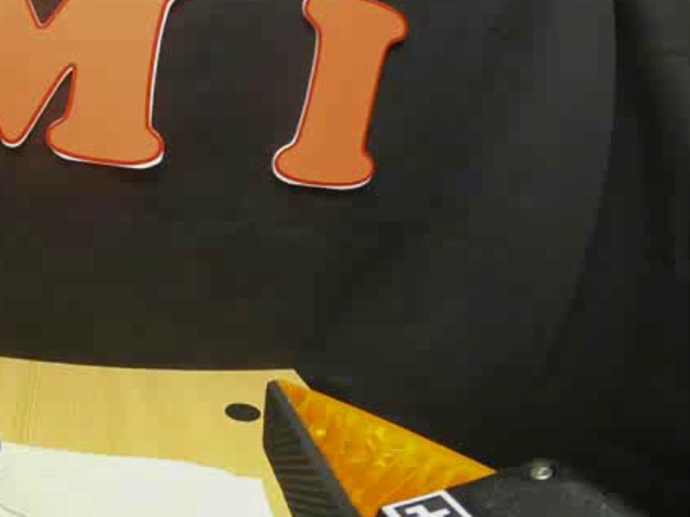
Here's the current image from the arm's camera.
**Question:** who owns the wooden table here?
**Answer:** The photo doesn't show who owns it, so I can't tell.

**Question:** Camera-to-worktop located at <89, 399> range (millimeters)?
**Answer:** 637

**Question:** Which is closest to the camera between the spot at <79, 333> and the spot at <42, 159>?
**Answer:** spot at <42, 159>

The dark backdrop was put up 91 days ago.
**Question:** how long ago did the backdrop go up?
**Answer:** It went up 91 days ago.

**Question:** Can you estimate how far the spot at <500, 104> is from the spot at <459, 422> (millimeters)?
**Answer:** 690

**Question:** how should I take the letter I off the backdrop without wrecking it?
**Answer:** Work it loose slowly from the edges and keep it flat, since it looks thin and could bend or tear.

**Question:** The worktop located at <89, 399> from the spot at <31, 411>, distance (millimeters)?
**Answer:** 94

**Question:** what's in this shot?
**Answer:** Orange cutout letters with white edges on a dark backdrop, above a light wood surface with something white on it, with a black and orange gripper finger at the bottom.

